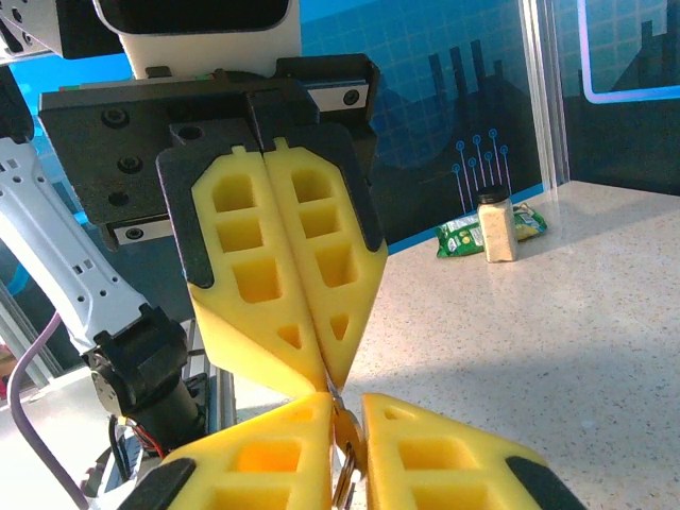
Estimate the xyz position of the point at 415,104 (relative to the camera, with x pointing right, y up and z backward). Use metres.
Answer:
(0.136, 0.282, -0.756)

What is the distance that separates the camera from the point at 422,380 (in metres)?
0.431

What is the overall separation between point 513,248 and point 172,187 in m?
0.565

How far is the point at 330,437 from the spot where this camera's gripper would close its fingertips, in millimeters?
17

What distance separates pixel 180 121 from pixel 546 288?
1.646ft

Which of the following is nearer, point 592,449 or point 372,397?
point 372,397

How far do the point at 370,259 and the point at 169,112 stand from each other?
69 millimetres

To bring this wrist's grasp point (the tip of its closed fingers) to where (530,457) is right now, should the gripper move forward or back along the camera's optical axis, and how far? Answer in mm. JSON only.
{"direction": "back", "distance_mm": 29}

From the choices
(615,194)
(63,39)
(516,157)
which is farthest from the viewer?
(516,157)

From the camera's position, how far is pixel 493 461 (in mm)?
62

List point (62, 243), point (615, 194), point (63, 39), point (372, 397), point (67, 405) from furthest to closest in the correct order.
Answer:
point (615, 194)
point (67, 405)
point (62, 243)
point (63, 39)
point (372, 397)

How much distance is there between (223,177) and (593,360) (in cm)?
40.2

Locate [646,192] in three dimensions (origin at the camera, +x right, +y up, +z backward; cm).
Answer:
(49.5, 10.8, -66.8)

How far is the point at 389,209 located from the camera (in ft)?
2.634

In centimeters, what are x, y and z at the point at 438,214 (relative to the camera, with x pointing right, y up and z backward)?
(19.4, 9.1, -83.5)

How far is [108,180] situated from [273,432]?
0.303 feet

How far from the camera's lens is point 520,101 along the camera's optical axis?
810mm

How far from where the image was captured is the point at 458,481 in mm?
59

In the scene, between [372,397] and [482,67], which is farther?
[482,67]

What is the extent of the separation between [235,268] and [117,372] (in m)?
0.345

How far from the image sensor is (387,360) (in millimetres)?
478

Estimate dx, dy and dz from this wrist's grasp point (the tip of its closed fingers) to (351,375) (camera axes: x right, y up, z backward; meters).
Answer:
(0.010, -0.098, -0.380)

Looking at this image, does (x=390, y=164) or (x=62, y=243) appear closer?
(x=62, y=243)

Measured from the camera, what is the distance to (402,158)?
2.558 ft

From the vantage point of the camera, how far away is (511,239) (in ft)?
1.908

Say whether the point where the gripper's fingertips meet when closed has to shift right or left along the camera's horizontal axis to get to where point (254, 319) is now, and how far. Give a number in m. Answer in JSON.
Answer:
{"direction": "left", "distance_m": 0.021}

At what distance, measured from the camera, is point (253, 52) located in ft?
0.415
